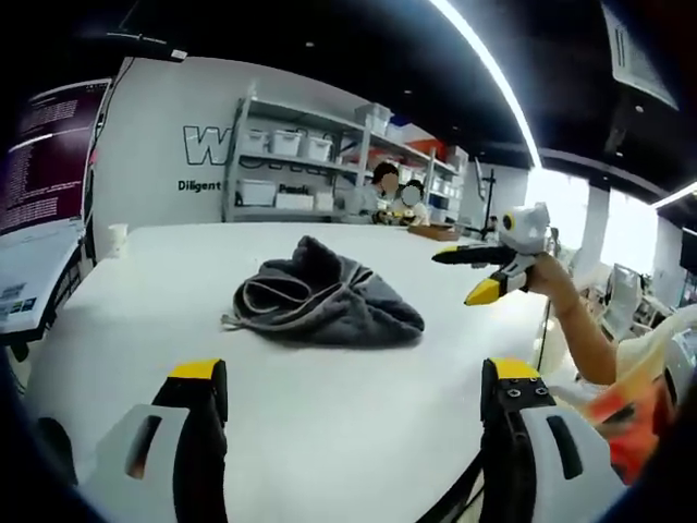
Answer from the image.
Quick one: depth of the crumpled towel at column 326, row 302 in m?
Roughly 0.31 meters.
Tell me the depth offset from the surface at column 529, row 215 to the surface at column 437, row 146. [m]
The surface at column 437, row 146 sits 4.02 meters further back.
Is the gap between the camera and the surface at column 257, row 361 smaller than 0.5 meters? (yes/no)
Yes.
